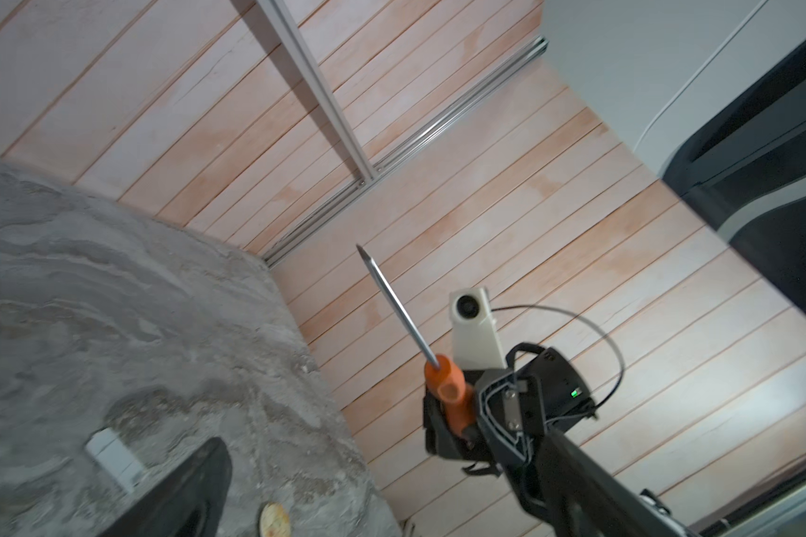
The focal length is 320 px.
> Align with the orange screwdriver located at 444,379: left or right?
right
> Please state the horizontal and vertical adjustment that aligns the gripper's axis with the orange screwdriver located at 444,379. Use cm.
right: 4.0 / down: 5.7
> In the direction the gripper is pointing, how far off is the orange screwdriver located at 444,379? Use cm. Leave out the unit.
8.5
